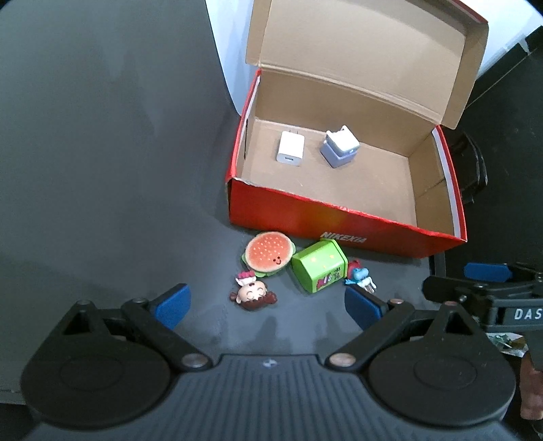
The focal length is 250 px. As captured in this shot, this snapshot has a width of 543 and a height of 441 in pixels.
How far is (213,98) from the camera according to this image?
302 millimetres

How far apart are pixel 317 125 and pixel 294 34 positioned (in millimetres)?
169

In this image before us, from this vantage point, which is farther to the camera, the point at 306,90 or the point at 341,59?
the point at 306,90

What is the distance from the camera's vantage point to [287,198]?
24.6 cm

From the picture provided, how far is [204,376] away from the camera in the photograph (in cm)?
5.3

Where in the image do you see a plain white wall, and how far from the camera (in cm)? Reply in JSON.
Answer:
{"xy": [227, 51], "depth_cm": 37.6}

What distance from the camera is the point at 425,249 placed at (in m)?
0.31

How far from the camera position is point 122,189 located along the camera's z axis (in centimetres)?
15.9

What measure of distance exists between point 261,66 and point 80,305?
0.36 metres

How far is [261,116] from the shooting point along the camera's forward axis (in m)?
0.41

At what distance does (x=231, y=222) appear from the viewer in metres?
0.33

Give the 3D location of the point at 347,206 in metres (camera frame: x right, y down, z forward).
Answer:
(0.120, -0.031, 0.377)

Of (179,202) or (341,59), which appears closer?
(179,202)

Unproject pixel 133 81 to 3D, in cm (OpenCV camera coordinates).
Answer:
(-10.2, -10.9, 14.6)

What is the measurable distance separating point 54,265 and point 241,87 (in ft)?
1.44

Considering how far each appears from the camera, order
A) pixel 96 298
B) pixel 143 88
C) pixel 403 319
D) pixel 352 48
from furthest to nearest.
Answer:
pixel 352 48, pixel 143 88, pixel 96 298, pixel 403 319

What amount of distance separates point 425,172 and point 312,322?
12.38 inches

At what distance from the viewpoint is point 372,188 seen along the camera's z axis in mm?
397
